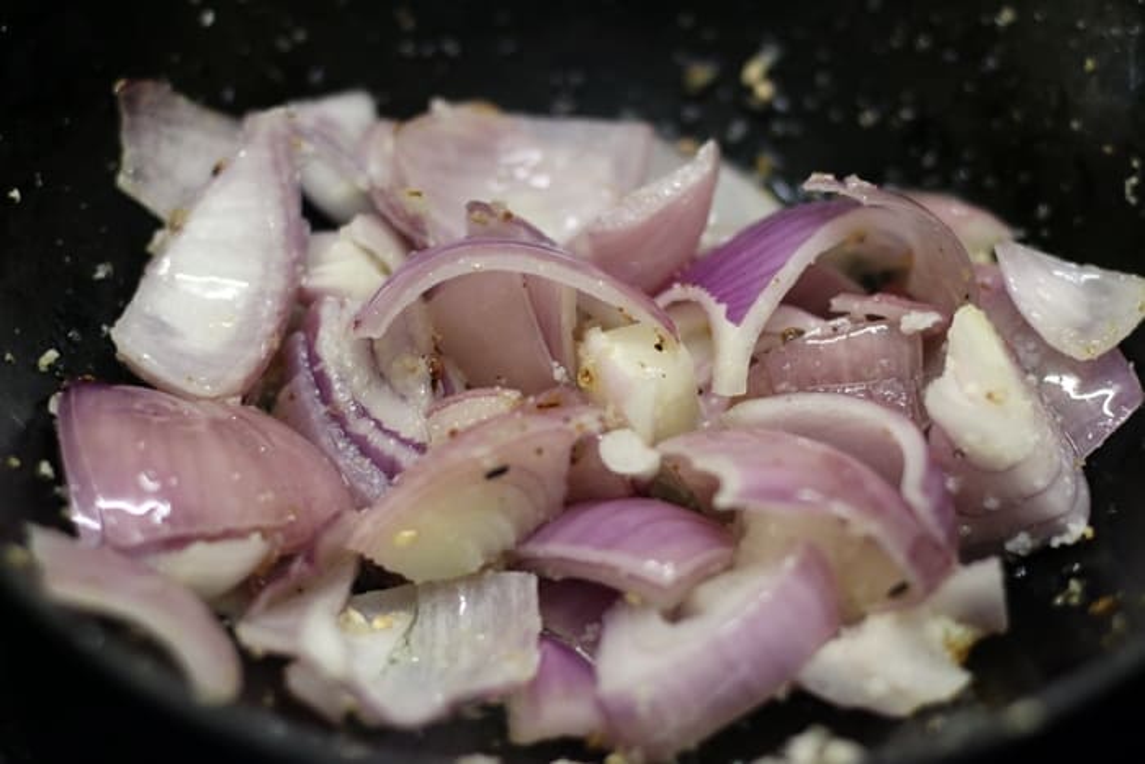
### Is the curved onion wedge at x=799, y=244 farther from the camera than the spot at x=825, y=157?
no

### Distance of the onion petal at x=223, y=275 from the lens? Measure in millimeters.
280 millimeters

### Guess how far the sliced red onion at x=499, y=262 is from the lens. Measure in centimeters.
26.7 centimeters

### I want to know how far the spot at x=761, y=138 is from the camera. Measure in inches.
13.4 inches

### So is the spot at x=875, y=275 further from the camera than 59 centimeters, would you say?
no

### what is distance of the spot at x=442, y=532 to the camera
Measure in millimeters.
254 millimeters

